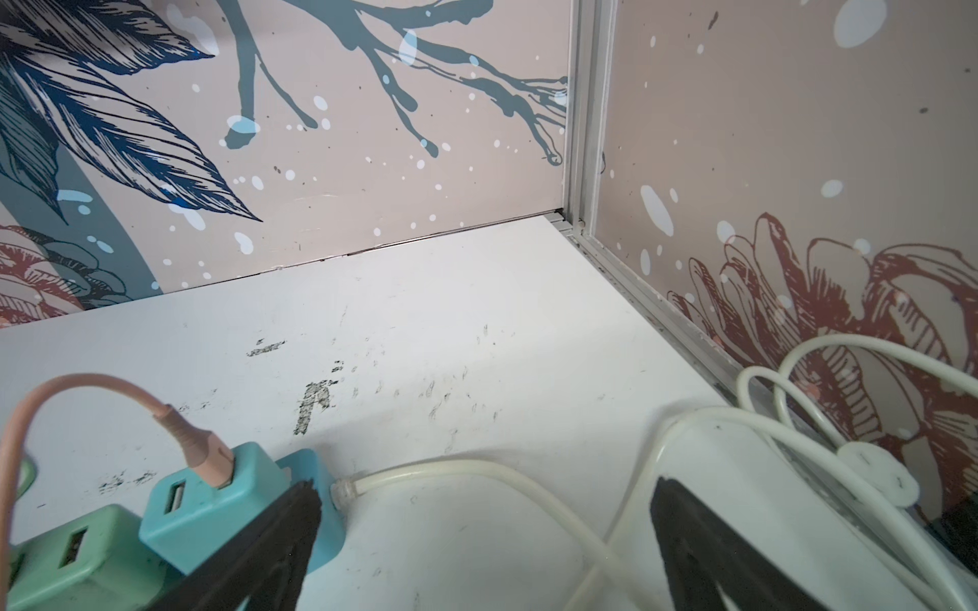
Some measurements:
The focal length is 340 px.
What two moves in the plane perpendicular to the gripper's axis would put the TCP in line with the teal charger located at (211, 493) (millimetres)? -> left 110 mm, then down 36 mm
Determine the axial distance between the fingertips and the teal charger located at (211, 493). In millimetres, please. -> approx. 26 mm
